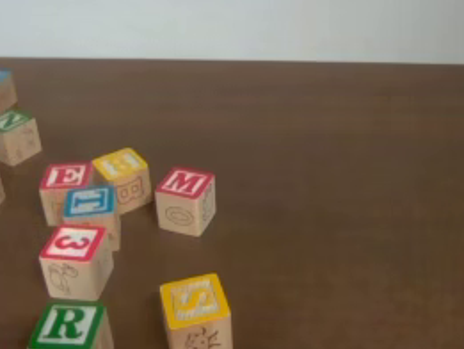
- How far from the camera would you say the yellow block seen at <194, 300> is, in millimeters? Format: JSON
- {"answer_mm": 289}
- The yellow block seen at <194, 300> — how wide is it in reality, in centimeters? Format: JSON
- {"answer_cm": 3.0}
